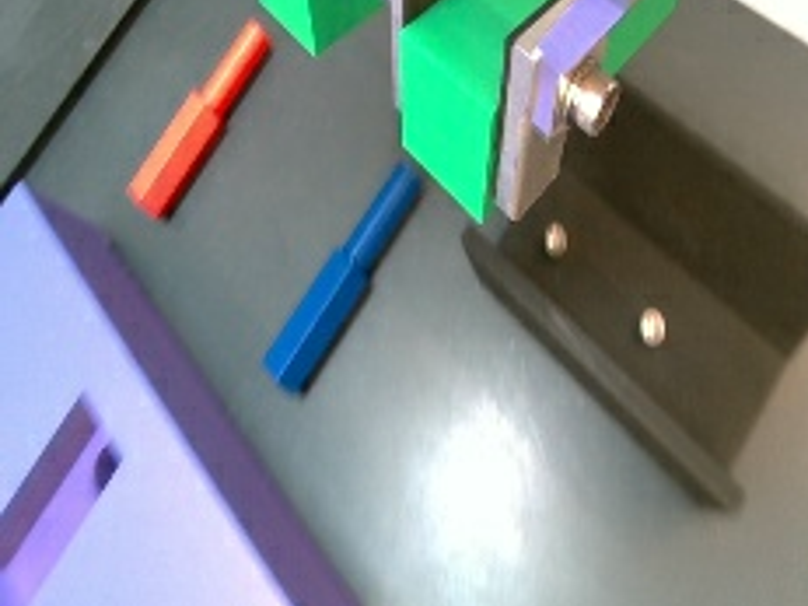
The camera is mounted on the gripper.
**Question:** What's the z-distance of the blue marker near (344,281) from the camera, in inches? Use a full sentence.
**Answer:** The blue marker near (344,281) is at a depth of 10.3 inches.

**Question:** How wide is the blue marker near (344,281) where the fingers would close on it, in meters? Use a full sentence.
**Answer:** From the image, the width of the blue marker near (344,281) is estimated at 0.020 meters.

